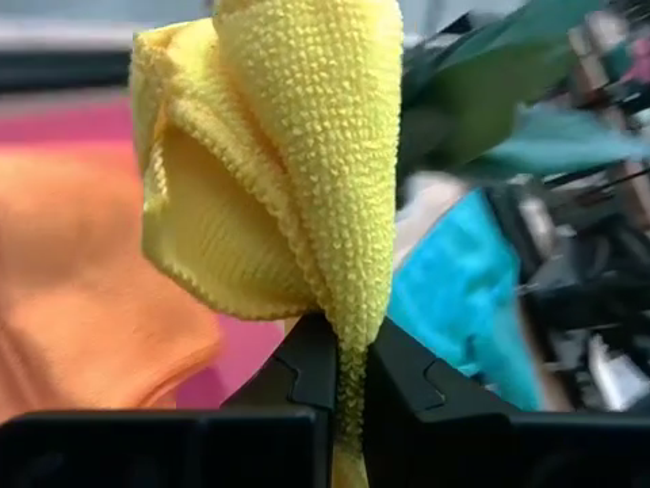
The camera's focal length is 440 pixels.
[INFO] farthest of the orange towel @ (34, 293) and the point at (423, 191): the point at (423, 191)
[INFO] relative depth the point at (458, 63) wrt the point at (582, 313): -34.4 centimeters
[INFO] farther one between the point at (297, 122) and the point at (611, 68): the point at (611, 68)
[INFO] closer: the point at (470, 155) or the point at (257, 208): the point at (257, 208)
